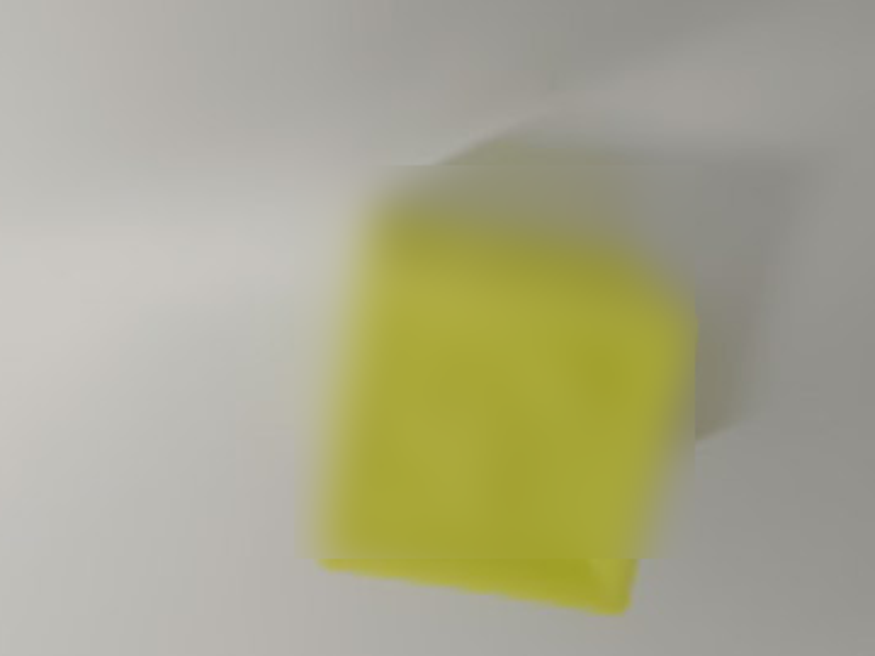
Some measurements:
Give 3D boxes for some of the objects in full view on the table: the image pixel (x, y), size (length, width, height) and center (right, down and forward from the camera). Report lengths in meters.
1. yellow block: [516, 411]; [0.072, 0.054, 0.051]; [0.019, 0.013, 0.228] m

